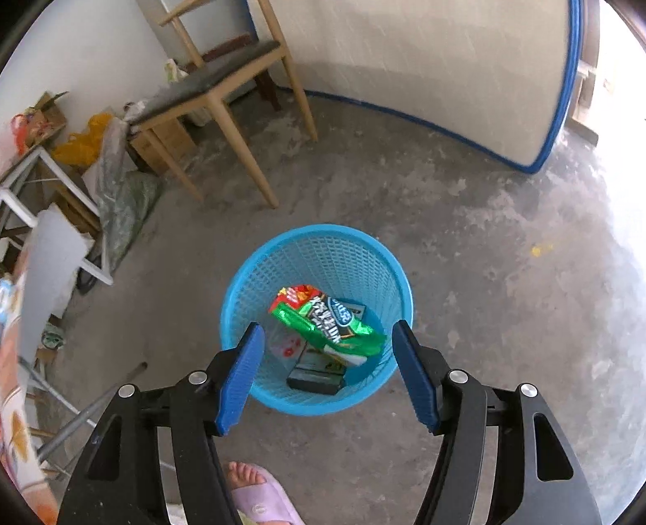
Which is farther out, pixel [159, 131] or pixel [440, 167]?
pixel [159, 131]
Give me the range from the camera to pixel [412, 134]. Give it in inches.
28.8 in
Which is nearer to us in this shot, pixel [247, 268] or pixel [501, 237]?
pixel [247, 268]
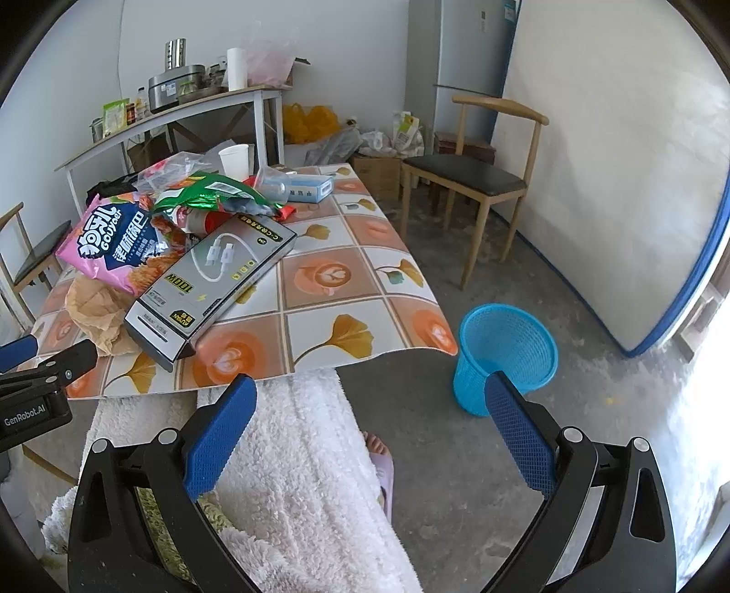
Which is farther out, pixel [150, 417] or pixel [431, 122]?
pixel [431, 122]
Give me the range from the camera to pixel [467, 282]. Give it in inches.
40.4 in
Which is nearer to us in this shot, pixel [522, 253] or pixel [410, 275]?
pixel [410, 275]
